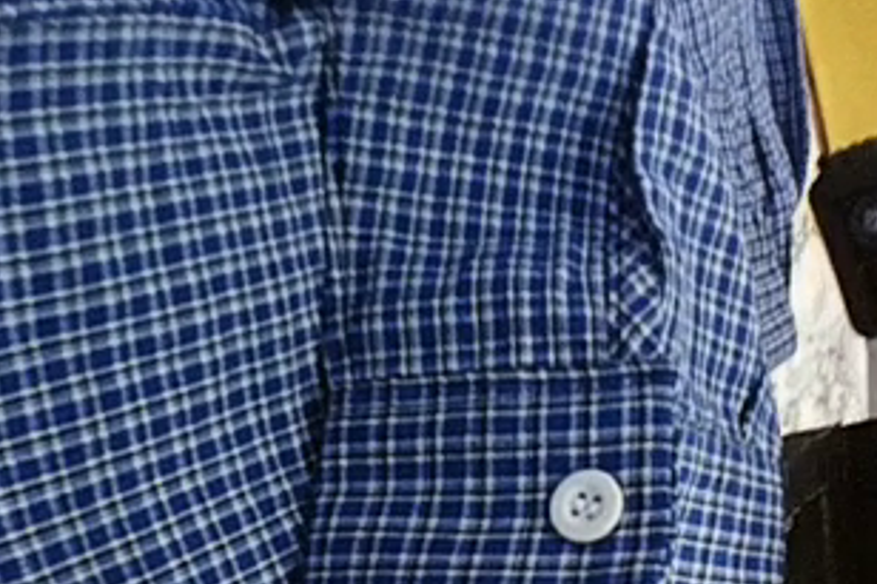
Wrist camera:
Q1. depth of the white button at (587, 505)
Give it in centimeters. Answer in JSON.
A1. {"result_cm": 15.6}

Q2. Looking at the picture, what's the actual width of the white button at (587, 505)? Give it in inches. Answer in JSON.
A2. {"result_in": 0.5}

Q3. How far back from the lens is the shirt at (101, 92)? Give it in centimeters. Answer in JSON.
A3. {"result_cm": 15.6}

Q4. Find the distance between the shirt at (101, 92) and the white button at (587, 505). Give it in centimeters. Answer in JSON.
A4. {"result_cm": 10.8}

